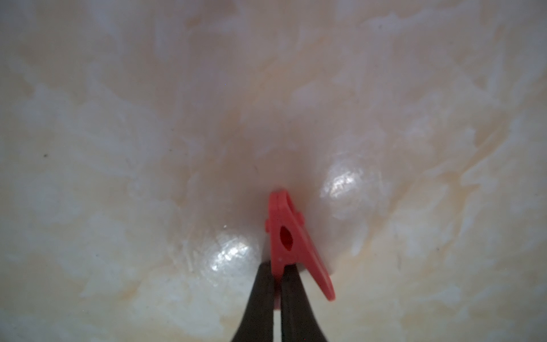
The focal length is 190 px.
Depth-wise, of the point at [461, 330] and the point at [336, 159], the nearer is the point at [336, 159].
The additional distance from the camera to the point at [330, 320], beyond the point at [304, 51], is 4.1 cm.
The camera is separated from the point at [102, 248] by 9.5 cm.
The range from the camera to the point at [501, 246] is 9.6 cm.
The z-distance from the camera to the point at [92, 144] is 7.9 cm.
